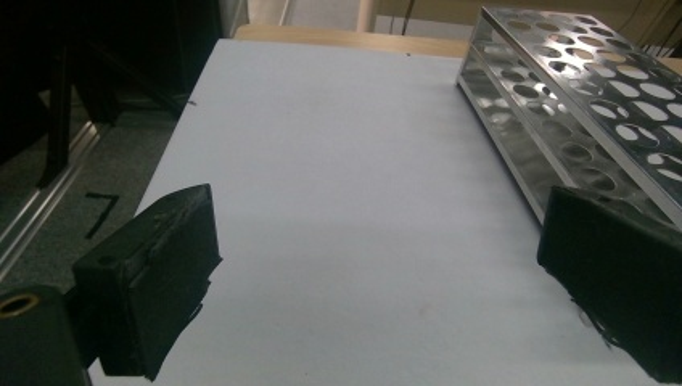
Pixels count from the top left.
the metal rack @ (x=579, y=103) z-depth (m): 0.188
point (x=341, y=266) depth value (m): 0.186
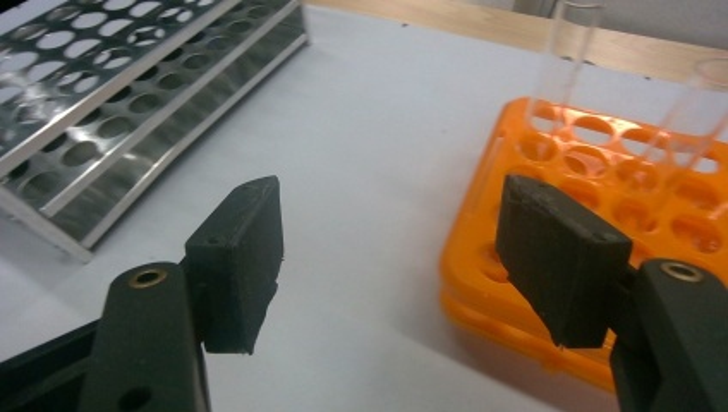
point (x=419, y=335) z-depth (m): 0.177
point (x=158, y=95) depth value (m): 0.224
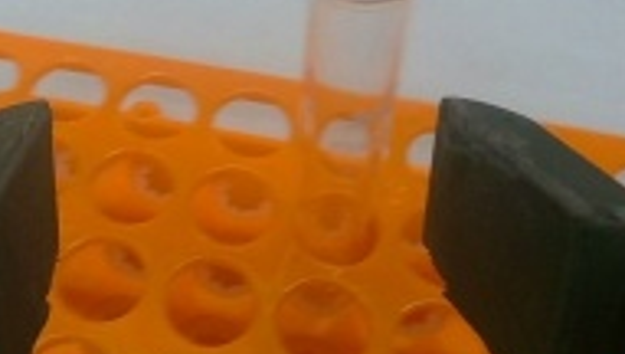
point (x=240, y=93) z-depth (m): 0.171
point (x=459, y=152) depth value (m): 0.099
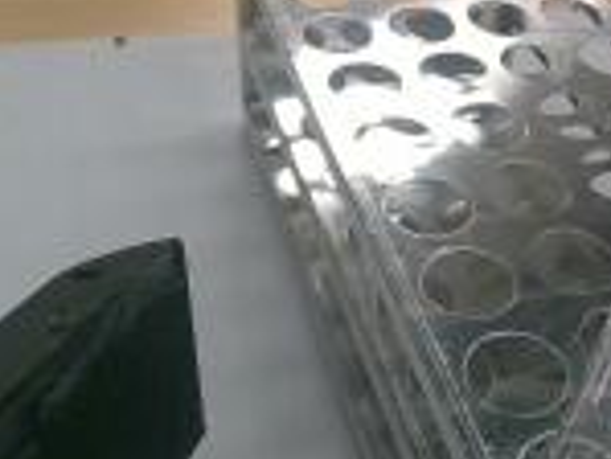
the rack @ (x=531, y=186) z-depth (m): 0.195
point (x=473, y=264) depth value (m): 0.178
